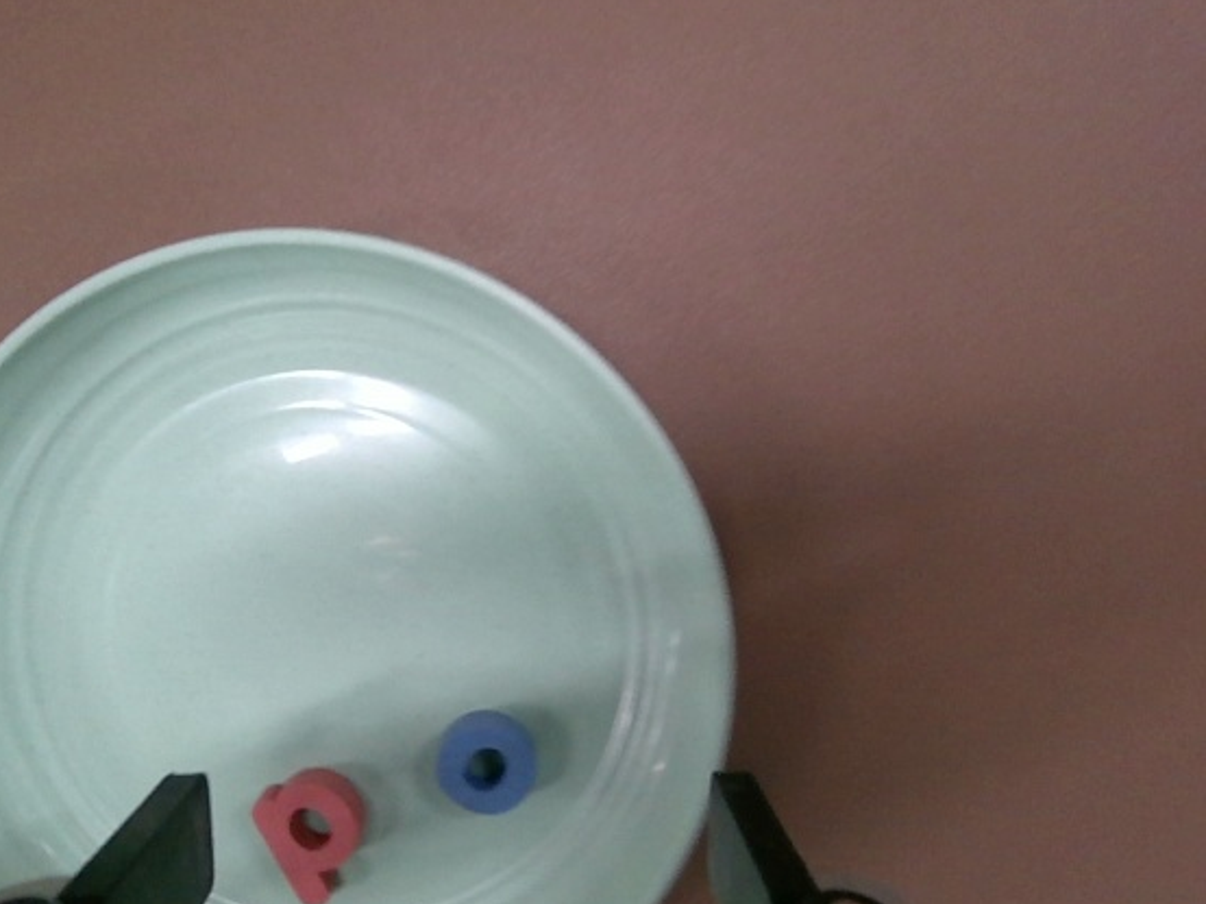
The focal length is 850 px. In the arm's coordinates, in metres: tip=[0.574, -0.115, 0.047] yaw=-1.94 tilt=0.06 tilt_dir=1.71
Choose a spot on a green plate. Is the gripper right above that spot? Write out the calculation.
Green plate: pixel (96, 486)
Going straight down, the gripper lands at: (486, 696)
Offset right in the picture ~ -0.096 m
Offset up in the picture ~ 0.055 m
Picture right, in the arm's axes = (cos(yaw), sin(yaw)) = (cos(-1.94), sin(-1.94)) = (-0.361, -0.933)
Picture up, in the arm's axes = (-sin(yaw), cos(yaw)) = (0.933, -0.361)
Move = offset right * picture right + offset up * picture up = -0.096 * (-0.361, -0.933) + 0.055 * (0.933, -0.361) = (0.086, 0.070) m
Target = tip + move = (0.574, -0.115) + (0.086, 0.070) = (0.660, -0.045) m
Distance to move = sqrt(0.086**2 + 0.070**2) = 0.111 m
Lined up (within 0.02 m)? 0.111 >= 0.02, so no
